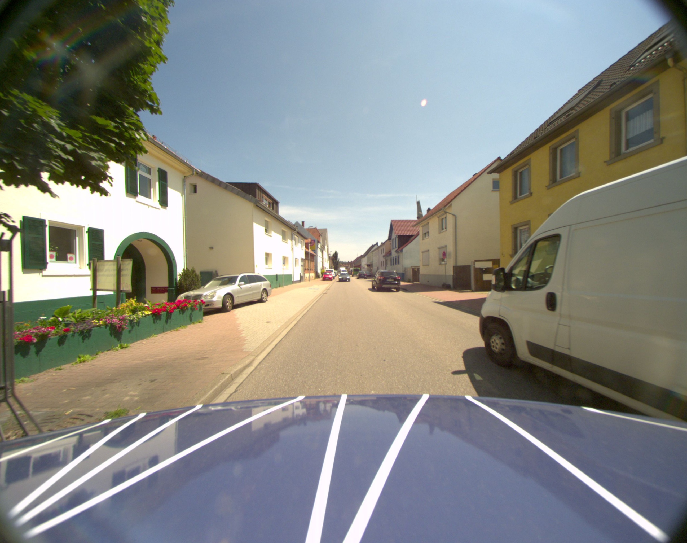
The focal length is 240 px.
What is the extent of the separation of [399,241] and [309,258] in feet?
48.3

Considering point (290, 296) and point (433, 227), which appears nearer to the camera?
point (290, 296)

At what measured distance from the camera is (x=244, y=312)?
31.6 feet

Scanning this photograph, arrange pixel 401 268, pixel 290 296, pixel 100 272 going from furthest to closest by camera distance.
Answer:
pixel 401 268 > pixel 290 296 > pixel 100 272

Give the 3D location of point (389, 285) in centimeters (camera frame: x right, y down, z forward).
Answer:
(322, 85, 1727)

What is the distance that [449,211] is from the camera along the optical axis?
19.2 m

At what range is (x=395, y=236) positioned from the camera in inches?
1547

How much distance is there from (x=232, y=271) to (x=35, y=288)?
10175mm

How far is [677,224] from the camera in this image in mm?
1784

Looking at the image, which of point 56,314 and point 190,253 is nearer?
point 56,314

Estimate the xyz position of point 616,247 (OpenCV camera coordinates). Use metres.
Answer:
(2.85, -0.28, 2.53)

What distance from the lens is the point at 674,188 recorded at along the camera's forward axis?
1.85m

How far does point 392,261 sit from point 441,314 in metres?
32.8

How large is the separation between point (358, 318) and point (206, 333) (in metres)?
4.61

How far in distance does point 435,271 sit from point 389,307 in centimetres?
1336

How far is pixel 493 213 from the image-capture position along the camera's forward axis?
61.1 ft

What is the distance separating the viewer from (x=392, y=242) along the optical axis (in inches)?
1641

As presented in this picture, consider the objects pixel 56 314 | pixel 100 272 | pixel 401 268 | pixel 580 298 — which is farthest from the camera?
pixel 401 268

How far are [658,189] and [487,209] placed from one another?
756 inches

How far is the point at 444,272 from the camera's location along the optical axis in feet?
66.5

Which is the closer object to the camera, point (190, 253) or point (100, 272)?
point (100, 272)

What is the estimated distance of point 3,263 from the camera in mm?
6624

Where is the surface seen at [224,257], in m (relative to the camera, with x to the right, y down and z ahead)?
(-8.71, -1.18, 17.40)
